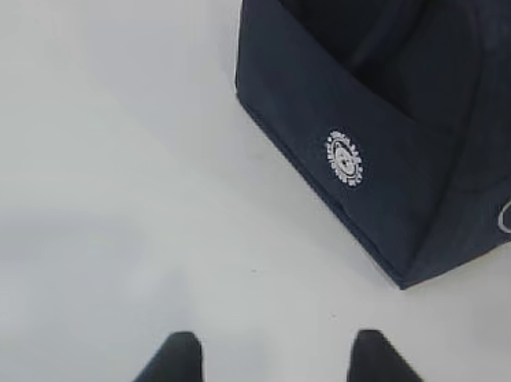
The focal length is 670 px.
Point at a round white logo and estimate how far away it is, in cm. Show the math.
Position in the image: (344, 160)
Opposite edges: (333, 131), (355, 187)
Apparent span = √((355 - 333)² + (187 - 131)²) = 60 px
Actual span ≈ 3.5 cm
Depth = focal length × actual span / apparent span = 670 × 3.5 / 60 = 39.1 cm
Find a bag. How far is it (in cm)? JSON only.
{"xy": [426, 75], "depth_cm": 31.2}
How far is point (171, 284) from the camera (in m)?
0.403
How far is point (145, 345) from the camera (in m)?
0.377
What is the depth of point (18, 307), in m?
0.393
